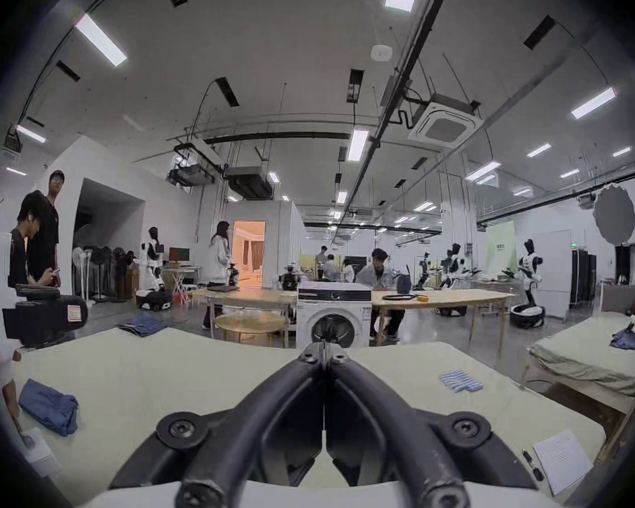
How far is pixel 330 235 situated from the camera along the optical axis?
8.908 metres

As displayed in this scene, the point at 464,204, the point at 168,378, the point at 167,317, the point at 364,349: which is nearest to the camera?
the point at 168,378

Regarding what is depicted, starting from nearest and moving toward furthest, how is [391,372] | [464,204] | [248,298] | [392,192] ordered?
[391,372] < [248,298] < [464,204] < [392,192]

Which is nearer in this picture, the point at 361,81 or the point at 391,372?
the point at 391,372

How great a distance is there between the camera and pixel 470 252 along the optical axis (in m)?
5.520

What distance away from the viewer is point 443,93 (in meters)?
3.381

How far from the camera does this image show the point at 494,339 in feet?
6.833

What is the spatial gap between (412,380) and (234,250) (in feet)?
23.201

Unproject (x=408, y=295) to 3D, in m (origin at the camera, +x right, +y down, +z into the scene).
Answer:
(0.904, 0.412, 1.896)

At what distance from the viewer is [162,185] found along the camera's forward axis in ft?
14.337

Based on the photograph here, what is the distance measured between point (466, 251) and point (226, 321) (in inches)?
271.25

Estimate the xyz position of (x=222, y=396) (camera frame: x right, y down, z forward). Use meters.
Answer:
(-0.326, 0.483, 0.541)

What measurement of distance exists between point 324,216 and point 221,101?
6.623m

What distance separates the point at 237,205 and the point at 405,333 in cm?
629.5

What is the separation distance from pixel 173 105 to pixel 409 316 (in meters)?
8.416

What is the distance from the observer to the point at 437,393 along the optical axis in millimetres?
552

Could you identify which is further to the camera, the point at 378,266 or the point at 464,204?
the point at 464,204

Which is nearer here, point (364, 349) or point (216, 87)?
point (364, 349)

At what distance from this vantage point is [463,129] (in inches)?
94.20

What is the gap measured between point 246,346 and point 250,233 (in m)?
6.439

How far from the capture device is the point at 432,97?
2176 millimetres

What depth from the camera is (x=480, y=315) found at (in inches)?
136.55

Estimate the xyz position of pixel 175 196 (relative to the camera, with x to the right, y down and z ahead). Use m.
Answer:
(-4.168, -1.687, 4.942)
